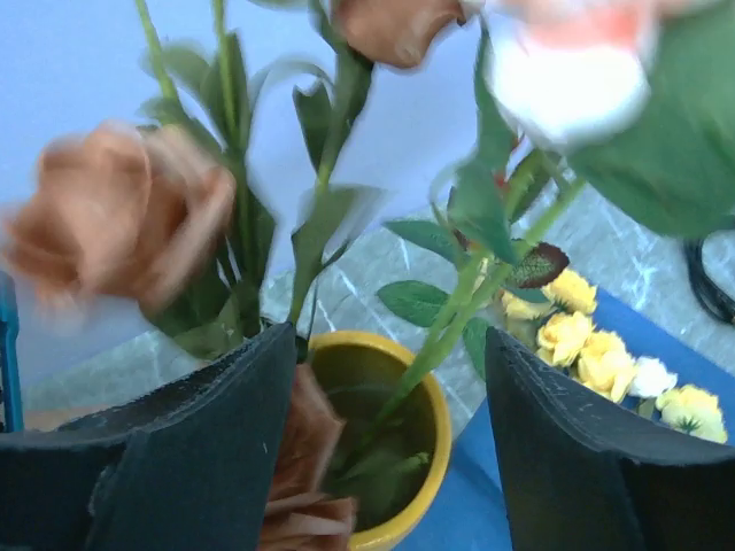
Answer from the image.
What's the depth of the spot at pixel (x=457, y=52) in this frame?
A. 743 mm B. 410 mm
B.

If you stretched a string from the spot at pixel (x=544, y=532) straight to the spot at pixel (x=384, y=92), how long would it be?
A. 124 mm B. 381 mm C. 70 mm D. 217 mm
B.

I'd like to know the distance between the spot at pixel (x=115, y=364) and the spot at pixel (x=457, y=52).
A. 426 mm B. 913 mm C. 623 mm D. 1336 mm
A.

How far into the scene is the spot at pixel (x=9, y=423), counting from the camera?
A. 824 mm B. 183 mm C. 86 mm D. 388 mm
B.

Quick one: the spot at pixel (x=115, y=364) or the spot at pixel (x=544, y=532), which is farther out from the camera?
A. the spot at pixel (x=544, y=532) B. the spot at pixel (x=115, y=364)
B.

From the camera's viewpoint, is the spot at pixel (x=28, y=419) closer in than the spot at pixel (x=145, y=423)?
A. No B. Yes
A.

